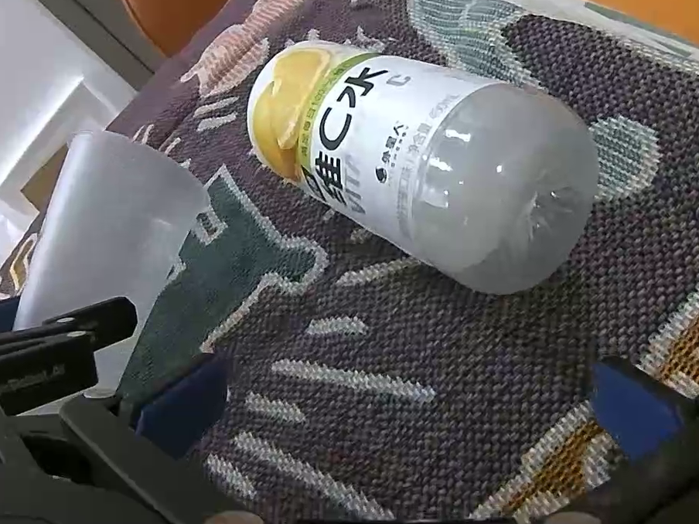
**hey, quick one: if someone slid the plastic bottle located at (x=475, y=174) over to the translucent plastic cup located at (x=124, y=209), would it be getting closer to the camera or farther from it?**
farther

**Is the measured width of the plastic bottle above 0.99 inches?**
yes

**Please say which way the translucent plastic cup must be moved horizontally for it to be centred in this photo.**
right

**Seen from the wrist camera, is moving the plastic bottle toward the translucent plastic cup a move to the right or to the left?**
left

